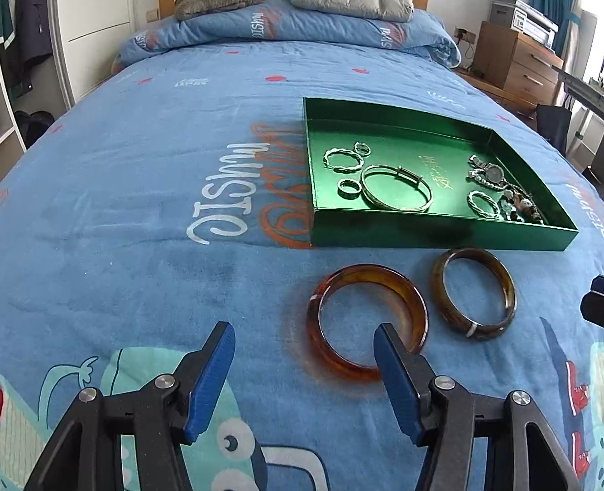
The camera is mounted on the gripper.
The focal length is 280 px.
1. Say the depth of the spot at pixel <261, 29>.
87.3 centimeters
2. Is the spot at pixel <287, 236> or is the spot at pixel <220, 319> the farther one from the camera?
The spot at pixel <287, 236>
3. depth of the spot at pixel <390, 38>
91.6 centimeters
